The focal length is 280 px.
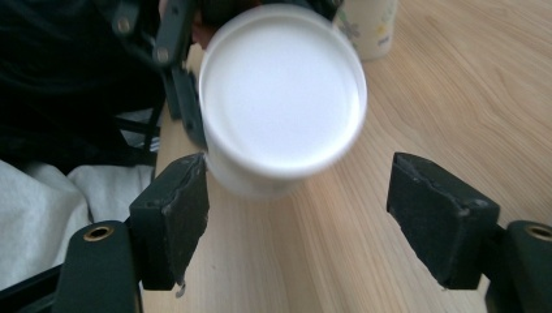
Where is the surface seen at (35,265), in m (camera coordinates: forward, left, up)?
(0.222, 0.189, -0.086)

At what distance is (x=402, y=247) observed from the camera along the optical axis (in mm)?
191

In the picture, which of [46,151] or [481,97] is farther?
[46,151]

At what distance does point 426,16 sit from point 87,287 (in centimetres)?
40.2

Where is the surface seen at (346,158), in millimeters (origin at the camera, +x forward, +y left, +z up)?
(247, -62, -2)

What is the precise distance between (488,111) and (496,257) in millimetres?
223

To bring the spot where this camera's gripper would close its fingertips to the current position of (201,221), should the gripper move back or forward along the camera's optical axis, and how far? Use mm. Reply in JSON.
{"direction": "back", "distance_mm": 23}

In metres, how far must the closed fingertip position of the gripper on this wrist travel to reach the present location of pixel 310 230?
0.118

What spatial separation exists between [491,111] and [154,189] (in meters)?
0.268

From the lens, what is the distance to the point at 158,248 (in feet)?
0.221

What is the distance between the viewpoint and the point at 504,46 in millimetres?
271

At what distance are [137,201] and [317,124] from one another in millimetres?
63

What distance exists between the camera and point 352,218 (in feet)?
0.700

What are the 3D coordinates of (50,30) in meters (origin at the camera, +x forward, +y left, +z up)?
(0.241, 0.193, 0.108)

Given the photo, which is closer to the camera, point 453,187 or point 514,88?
point 453,187

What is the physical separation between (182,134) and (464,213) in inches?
12.14

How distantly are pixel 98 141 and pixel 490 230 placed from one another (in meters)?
0.413

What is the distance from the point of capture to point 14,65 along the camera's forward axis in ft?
0.853

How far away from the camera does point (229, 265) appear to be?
219mm

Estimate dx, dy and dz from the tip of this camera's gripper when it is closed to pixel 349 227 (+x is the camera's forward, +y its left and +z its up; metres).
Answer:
(0.098, -0.046, -0.046)

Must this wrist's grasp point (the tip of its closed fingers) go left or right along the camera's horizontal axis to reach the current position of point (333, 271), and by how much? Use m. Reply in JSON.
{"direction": "right", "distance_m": 0.032}

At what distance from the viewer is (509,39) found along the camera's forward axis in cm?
27.4

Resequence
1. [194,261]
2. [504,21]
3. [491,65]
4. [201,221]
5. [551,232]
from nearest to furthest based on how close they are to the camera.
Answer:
[551,232]
[201,221]
[194,261]
[491,65]
[504,21]

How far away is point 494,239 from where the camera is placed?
0.066 metres

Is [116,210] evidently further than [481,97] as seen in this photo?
Yes

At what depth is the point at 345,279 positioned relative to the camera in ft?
0.622

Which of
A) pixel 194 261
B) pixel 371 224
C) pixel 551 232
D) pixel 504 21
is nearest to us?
pixel 551 232
